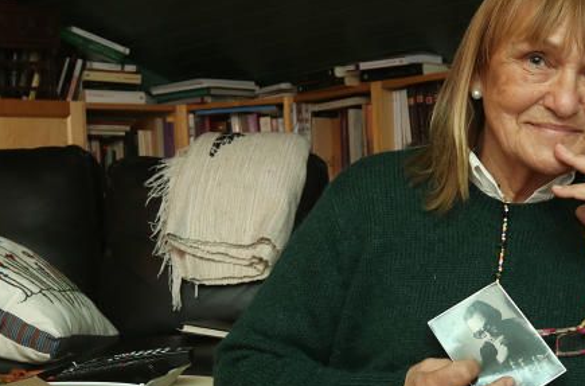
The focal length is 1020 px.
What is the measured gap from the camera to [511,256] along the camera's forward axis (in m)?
1.05

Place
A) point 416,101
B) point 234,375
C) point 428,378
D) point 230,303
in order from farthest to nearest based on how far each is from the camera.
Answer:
point 416,101 > point 230,303 > point 234,375 > point 428,378

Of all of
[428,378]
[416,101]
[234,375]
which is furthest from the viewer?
[416,101]

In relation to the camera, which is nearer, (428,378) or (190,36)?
(428,378)

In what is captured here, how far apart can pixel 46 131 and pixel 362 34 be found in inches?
47.5

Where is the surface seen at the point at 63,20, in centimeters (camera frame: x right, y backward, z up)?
(-90, -407, 67)

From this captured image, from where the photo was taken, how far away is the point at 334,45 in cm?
375

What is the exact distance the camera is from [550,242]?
3.49 feet

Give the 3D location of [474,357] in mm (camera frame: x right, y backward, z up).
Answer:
(167, -928, -151)

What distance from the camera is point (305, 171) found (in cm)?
221

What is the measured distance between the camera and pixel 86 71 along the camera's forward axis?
3.99 metres

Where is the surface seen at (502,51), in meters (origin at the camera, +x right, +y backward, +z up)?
(0.22, -1.07, 0.14)

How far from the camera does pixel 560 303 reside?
1.03m

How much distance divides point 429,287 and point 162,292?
50.2 inches

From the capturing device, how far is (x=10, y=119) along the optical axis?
12.0ft

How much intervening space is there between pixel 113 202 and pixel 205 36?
1.71 m

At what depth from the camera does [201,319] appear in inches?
84.8

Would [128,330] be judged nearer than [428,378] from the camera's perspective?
No

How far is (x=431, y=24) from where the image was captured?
11.3ft

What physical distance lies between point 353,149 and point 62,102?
3.58 ft

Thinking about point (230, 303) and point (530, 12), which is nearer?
point (530, 12)

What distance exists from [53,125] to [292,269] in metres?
2.90

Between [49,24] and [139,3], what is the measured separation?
13.4 inches
